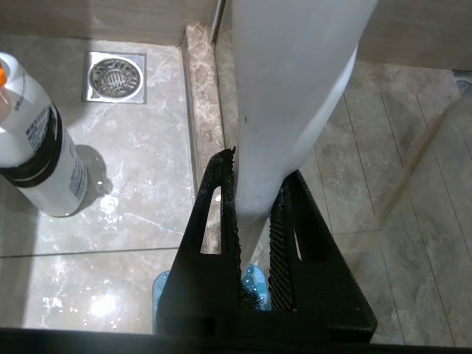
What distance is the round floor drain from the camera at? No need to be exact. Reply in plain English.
Roughly 53 centimetres from the viewpoint.
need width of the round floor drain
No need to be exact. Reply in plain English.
Probably around 8 centimetres.
